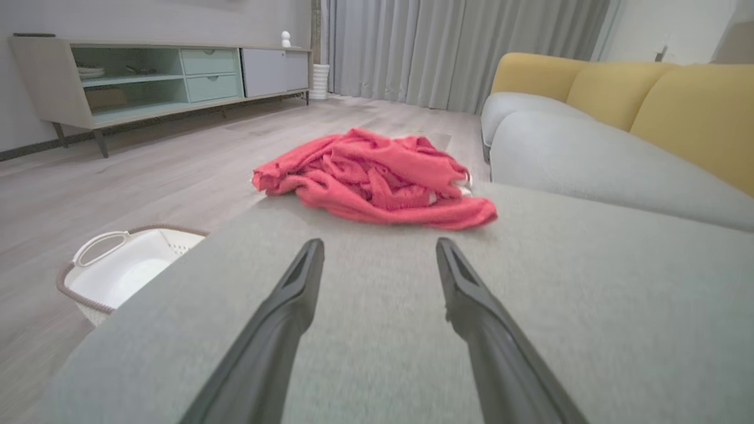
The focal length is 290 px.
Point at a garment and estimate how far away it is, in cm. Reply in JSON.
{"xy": [377, 176], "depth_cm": 29.9}
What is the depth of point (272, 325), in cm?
7.0
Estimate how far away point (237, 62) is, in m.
1.912
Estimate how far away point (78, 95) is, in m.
1.167
